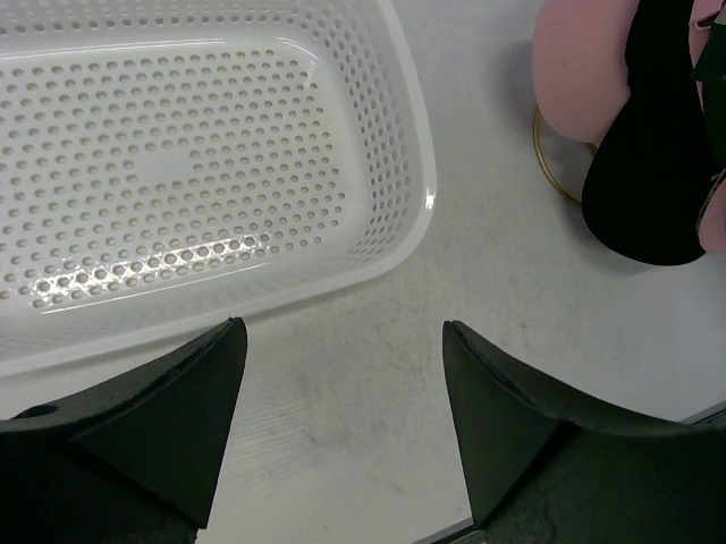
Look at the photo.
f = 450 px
Of pixel (174, 245) and the gold stand near (550, 177), which has the smaller depth? Tell me briefly. Pixel (174, 245), by the look of it.
What's the camera's distance to pixel (314, 59), in m? Roughly is fine. Tell me briefly. Roughly 0.37 m.
Which of these two is further from the camera: pixel (478, 314), pixel (73, 351)? Tell me briefly. That would be pixel (478, 314).
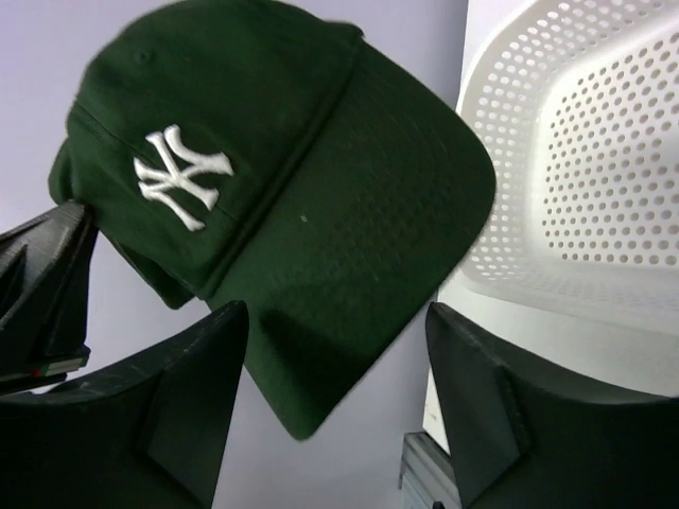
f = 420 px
Of pixel (650, 62) and the brim near (340, 255), which has the smaller depth? Tell me briefly. The brim near (340, 255), by the look of it.
What's the camera's distance to pixel (506, 437), in m? Roughly is fine. Tell me briefly. Roughly 0.08 m.
Which of these two is further from the camera: pixel (98, 319), pixel (207, 64)? Tell me briefly. That would be pixel (98, 319).
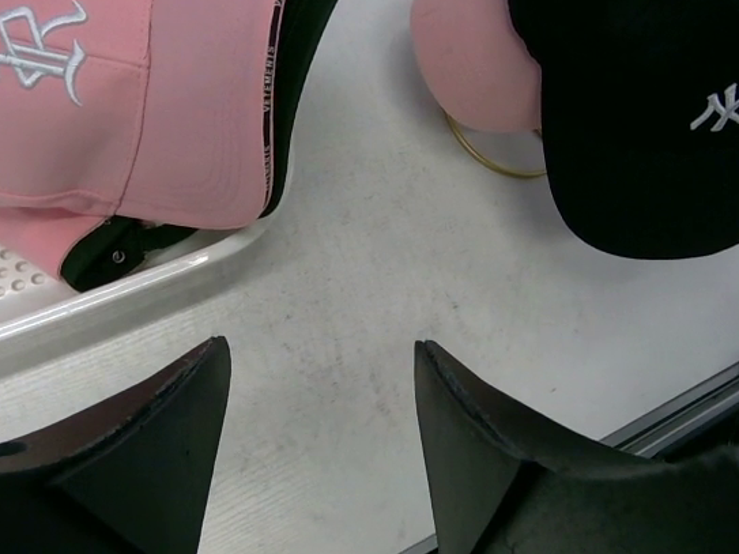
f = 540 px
Of pixel (664, 530) and pixel (434, 221), which has the smaller depth? Tell me briefly. Pixel (664, 530), by the look of it.
What's the camera's distance to the dark hat near (313, 3), in m? Roughly is fine. Tell me briefly. Roughly 0.24 m.
Which of these two is further from the camera: pixel (200, 468), pixel (441, 328)? Tell me briefly. That would be pixel (441, 328).
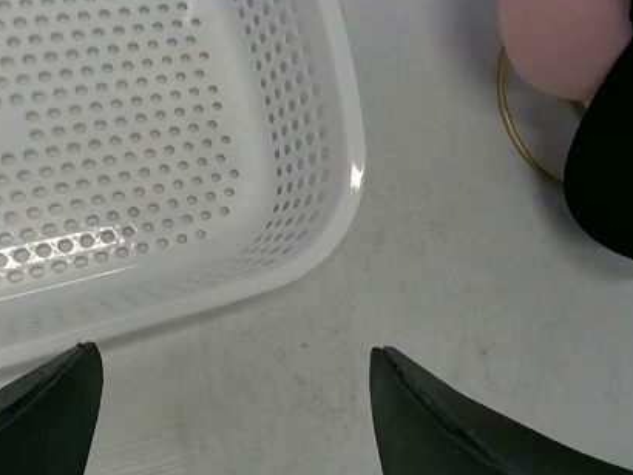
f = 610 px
Of pixel (189, 269) and pixel (536, 461), which has the smaller depth? Tell me briefly. Pixel (536, 461), by the look of it.
What's the camera's distance to pixel (101, 34), in m? Roughly is fine. Tell me briefly. Roughly 0.36 m.
Which of these two is further from the camera: pixel (204, 8), pixel (470, 43)? Tell me briefly. That would be pixel (470, 43).
